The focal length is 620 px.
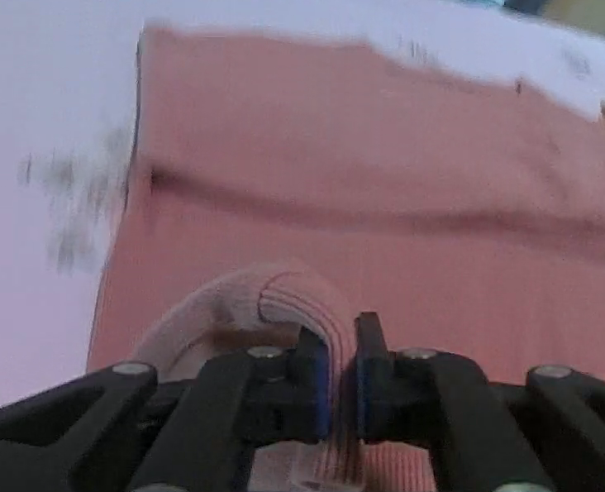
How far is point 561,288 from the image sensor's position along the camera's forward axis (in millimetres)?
360

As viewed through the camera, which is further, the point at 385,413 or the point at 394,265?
the point at 394,265

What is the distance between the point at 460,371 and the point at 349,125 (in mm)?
336

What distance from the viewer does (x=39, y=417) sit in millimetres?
88

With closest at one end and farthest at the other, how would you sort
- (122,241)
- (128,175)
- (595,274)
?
1. (122,241)
2. (128,175)
3. (595,274)

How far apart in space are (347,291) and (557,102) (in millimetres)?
371

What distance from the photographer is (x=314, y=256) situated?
32.7 centimetres

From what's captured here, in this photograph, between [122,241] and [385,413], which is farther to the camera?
[122,241]

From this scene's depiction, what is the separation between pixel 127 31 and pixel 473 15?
1.362 feet

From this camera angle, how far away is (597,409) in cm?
8.9

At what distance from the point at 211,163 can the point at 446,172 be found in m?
0.162

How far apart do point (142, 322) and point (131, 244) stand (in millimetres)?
48

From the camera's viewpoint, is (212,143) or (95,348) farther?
(212,143)

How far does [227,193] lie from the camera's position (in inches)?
13.39

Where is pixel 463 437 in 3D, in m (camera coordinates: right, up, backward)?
(0.021, -0.026, -0.079)

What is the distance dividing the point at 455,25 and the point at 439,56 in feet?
0.304

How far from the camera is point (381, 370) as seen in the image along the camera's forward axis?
11.5cm

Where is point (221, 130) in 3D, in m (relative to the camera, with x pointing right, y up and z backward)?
(-0.051, 0.071, -0.378)

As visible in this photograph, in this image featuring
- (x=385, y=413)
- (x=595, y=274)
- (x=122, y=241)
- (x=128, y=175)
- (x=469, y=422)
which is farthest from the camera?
(x=595, y=274)

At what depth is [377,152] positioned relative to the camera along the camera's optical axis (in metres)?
0.407

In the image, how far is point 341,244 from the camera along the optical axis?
1.113 feet

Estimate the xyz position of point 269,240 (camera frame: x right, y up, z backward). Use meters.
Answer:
(-0.018, 0.003, -0.328)

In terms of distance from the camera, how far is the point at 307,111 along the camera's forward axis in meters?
0.424
